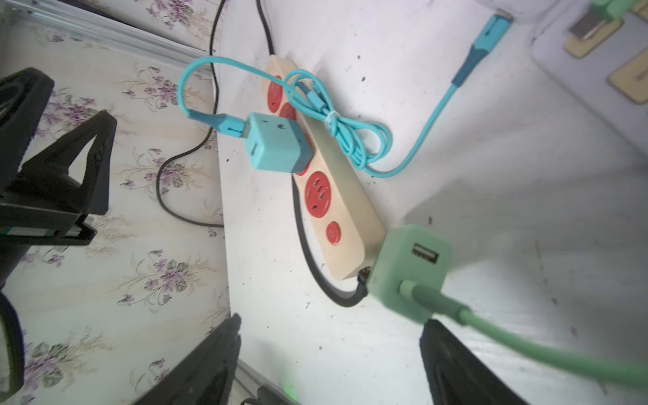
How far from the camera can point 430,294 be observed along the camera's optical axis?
9.4 cm

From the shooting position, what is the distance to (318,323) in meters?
0.25

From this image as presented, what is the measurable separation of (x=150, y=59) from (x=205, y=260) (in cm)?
53.5

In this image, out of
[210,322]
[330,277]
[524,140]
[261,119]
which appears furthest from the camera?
[210,322]

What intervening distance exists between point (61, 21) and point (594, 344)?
2.982ft

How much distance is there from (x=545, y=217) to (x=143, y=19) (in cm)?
87.8

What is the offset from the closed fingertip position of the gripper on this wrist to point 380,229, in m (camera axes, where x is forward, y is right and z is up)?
(0.082, 0.042, 0.030)

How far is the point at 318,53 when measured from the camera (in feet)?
0.82

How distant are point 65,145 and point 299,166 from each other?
0.682ft

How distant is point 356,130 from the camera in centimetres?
20.0

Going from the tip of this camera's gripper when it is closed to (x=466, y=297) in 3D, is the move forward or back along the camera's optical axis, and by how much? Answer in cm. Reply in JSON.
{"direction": "forward", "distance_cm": 3.9}

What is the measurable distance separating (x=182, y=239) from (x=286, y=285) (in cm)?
39.3

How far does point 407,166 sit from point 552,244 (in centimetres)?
8.6

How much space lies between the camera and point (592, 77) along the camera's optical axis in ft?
0.31

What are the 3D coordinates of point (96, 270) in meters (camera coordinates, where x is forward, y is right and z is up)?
(0.457, -0.464, -0.130)

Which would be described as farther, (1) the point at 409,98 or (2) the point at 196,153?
(2) the point at 196,153

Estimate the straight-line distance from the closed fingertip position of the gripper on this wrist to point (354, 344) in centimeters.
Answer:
13.4

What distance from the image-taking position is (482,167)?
0.13 m

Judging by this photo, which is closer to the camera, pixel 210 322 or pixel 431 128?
pixel 431 128

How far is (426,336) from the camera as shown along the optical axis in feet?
0.30

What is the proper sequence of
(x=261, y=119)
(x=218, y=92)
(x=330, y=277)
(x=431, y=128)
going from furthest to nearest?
(x=218, y=92)
(x=330, y=277)
(x=261, y=119)
(x=431, y=128)

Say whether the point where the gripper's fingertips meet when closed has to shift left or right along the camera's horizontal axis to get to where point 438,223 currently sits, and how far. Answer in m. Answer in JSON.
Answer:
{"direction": "right", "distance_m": 0.073}

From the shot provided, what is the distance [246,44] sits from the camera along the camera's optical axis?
1.445 feet

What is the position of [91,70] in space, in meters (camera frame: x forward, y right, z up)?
(0.535, -0.554, 0.288)

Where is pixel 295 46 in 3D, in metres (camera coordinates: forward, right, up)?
(0.290, -0.039, 0.185)

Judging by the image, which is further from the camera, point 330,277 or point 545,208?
point 330,277

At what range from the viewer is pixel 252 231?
40.8 centimetres
